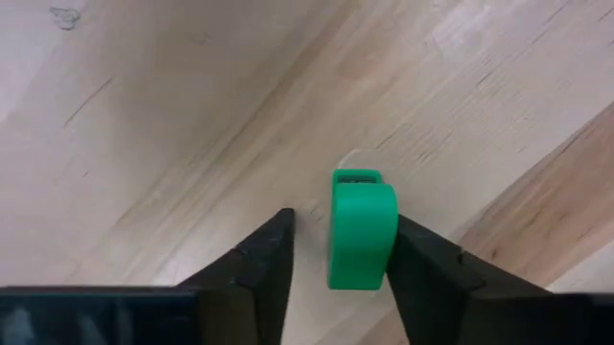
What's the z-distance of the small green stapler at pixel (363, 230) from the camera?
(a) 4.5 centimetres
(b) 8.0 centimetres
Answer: (b)
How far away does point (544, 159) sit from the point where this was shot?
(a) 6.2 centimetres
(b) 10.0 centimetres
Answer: (b)
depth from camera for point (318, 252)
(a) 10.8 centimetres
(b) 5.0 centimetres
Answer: (a)
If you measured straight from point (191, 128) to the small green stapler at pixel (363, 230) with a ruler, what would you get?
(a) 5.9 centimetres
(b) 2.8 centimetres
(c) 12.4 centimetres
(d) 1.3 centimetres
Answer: (a)
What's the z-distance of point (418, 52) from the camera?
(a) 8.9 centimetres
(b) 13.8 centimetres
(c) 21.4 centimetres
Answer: (a)
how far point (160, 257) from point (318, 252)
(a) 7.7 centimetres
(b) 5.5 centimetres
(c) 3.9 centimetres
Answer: (b)
